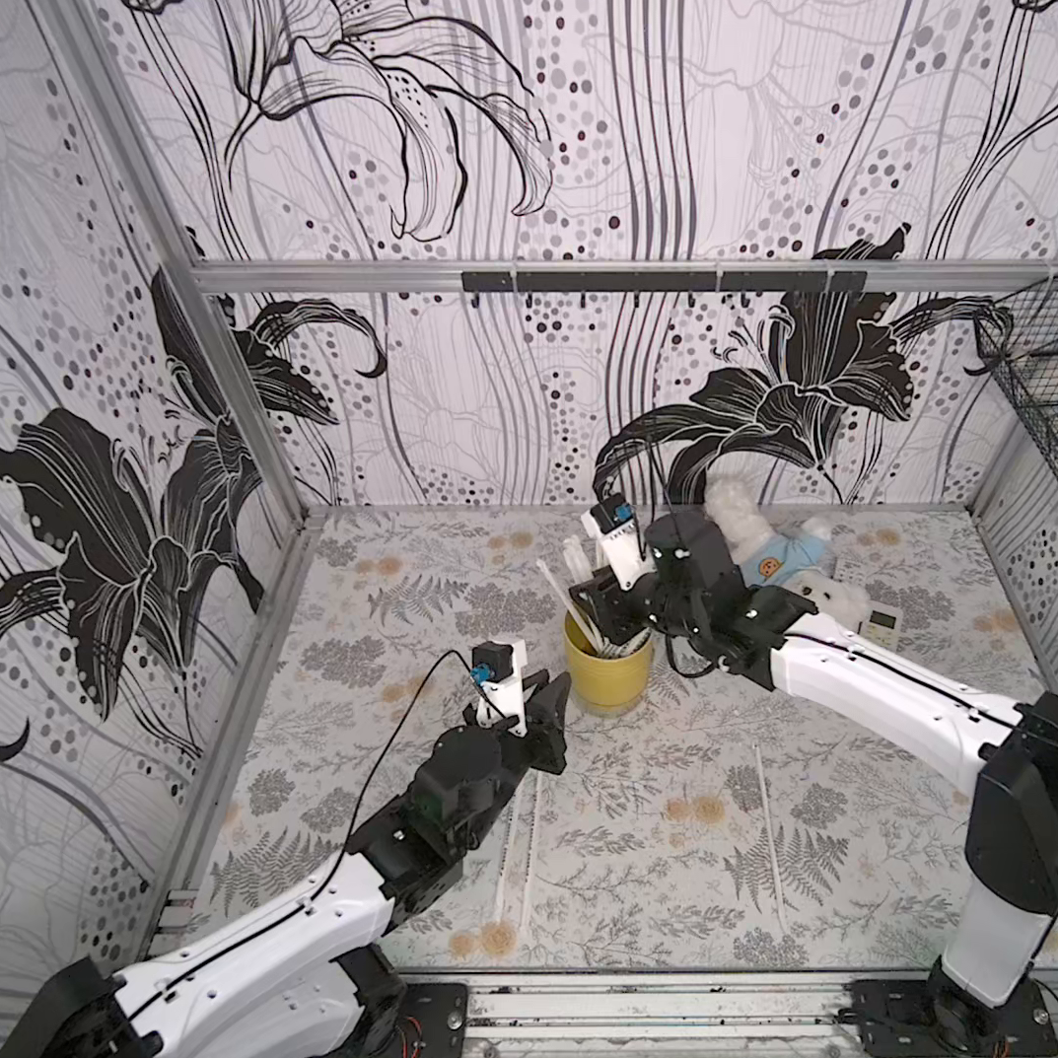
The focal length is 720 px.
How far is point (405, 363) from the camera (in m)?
1.064
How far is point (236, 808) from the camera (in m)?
0.918
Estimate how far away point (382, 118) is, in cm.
81.3
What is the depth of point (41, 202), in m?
0.709
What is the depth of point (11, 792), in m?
0.689
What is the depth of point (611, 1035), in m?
0.750
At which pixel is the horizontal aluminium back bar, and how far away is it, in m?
(651, 275), 0.963 m
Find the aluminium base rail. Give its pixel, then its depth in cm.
(507, 1021), 76.5 cm
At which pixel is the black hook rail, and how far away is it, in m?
(469, 281), 0.925 m
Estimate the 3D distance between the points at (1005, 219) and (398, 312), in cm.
79.8
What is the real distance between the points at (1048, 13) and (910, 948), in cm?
100.6
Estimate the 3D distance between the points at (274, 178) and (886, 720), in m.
0.894
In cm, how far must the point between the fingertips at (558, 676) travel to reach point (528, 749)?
11.2
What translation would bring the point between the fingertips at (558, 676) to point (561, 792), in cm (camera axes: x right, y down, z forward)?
-0.4, 16.6, 13.2
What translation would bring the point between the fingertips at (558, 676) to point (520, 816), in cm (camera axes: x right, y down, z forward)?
-5.5, 19.0, 11.0
